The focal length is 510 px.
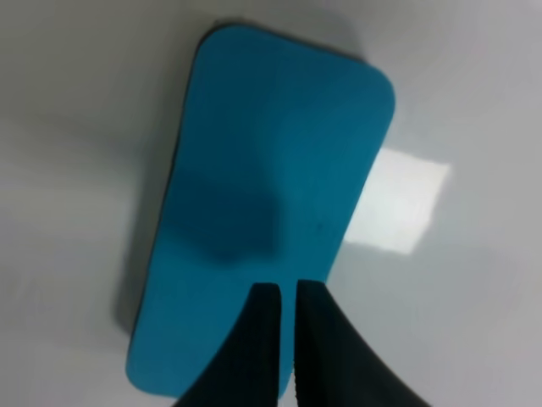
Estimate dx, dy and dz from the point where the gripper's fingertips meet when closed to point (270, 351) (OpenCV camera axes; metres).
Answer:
(-0.004, -0.006, -0.033)

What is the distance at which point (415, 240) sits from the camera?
168mm

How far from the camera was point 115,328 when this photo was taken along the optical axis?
6.53 inches

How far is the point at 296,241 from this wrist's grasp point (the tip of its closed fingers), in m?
0.027

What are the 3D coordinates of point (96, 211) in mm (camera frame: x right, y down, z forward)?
(-51, 1, 150)

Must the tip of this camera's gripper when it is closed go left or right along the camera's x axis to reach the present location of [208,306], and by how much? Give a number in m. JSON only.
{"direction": "left", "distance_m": 0.022}

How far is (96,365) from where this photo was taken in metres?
0.172

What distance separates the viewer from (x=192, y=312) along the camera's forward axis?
0.467ft

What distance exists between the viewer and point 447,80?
0.483 ft

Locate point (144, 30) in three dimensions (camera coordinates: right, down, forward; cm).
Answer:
(-3.2, -4.5, 13.1)

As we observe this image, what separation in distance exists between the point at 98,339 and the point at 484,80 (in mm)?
143

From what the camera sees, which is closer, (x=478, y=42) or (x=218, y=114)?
(x=218, y=114)

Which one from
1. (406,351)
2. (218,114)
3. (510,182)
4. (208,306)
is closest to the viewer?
(218,114)

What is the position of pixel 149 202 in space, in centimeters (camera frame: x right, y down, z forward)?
(-3.5, -0.1, 14.9)

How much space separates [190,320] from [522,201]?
0.111m

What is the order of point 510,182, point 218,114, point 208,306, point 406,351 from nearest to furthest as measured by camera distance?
point 218,114
point 208,306
point 510,182
point 406,351

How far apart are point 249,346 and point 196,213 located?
49mm

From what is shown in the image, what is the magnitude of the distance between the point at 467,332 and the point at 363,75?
11.2 centimetres

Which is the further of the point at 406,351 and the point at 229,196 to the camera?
the point at 406,351

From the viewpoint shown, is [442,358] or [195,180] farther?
[442,358]

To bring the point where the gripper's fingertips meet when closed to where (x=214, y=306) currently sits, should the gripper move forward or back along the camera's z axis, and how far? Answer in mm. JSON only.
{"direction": "forward", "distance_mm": 22}

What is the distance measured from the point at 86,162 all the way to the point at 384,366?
10.0cm

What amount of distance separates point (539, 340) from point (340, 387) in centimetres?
14.7

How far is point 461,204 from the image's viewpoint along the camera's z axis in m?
0.164

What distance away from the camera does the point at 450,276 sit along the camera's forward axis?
0.175m

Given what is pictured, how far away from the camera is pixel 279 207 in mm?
130

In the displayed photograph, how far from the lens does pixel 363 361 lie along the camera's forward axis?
83 mm
